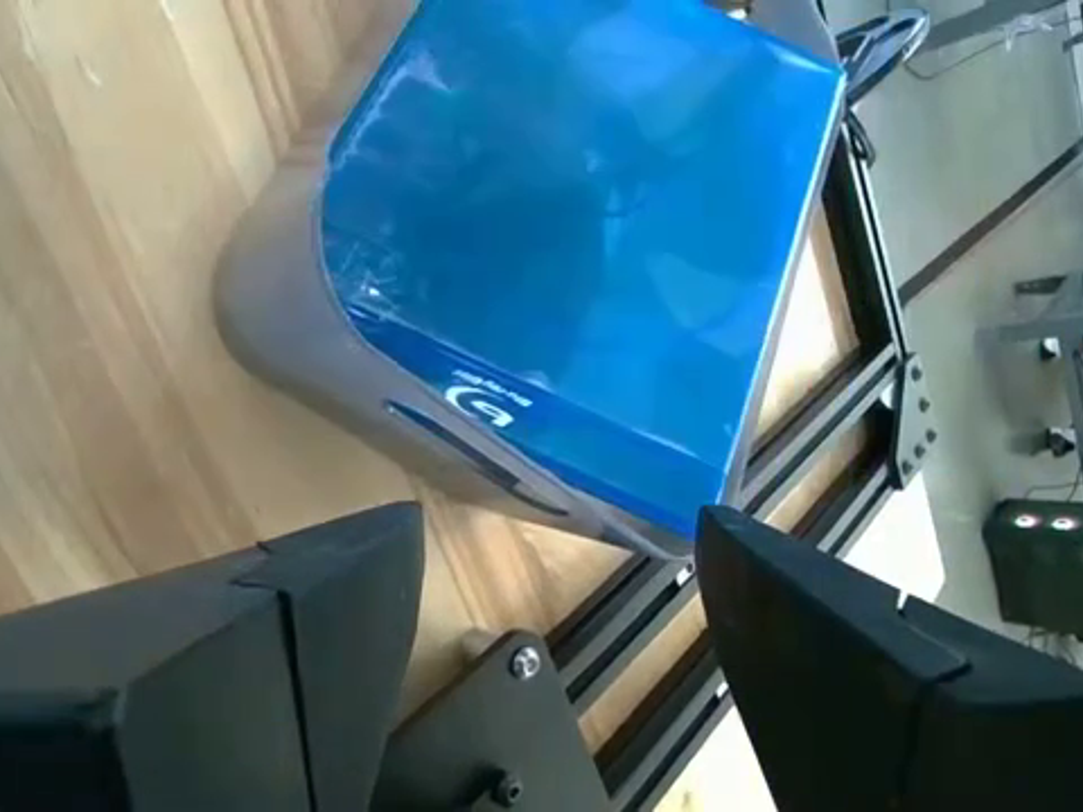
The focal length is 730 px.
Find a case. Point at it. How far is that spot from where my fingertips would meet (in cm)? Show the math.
Where the fingertips would meet: pixel (569, 534), depth: about 10.9 cm
Case: pixel (590, 249), depth: about 20.0 cm
Forward = object depth - fingertip depth = 20.0 - 10.9 = 9.1 cm
Right of the fingertips: about 1.4 cm
Down from the fingertips: about -6.2 cm
Straight-line distance = sqrt(forward^2 + right^2 + down^2) = sqrt(9.1^2 + 1.4^2 + (-6.2)^2) = 11.1 cm
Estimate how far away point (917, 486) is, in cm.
47.0
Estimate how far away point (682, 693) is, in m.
0.31
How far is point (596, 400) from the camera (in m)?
0.19
